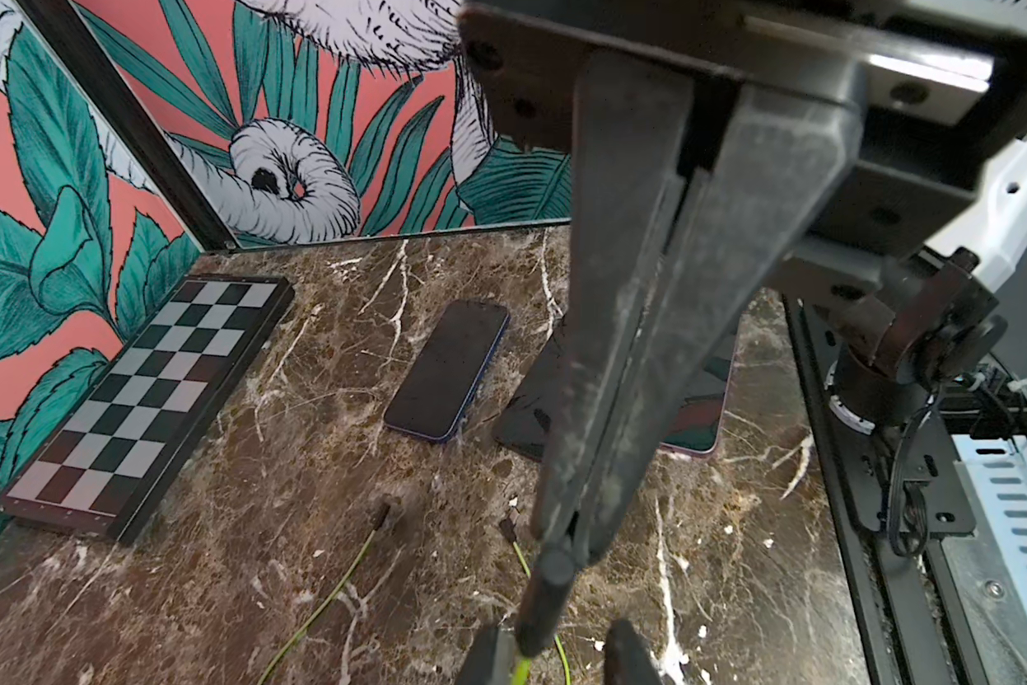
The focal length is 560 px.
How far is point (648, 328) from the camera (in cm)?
9.1
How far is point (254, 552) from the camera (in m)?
0.446
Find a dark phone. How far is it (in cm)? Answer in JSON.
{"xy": [437, 389], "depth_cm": 51.3}
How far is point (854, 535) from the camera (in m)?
0.373
